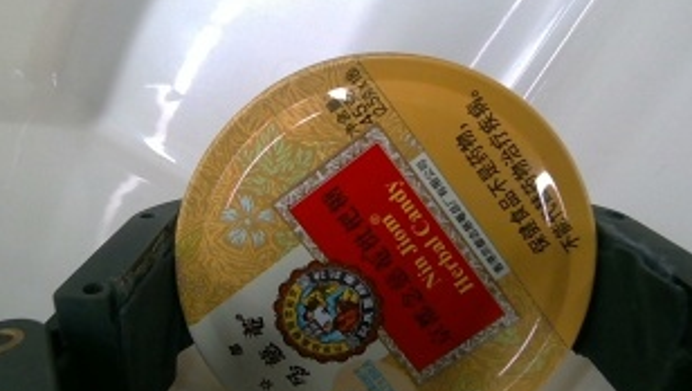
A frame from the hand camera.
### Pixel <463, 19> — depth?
The depth is 17.3 cm.

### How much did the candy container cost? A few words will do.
Can't tell from the photo

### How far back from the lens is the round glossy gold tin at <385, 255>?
6.9 cm from the camera.

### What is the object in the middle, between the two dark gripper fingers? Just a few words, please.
A round herbal candy tin

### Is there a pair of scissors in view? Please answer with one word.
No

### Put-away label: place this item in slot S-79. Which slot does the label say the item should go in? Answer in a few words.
Slot S-79

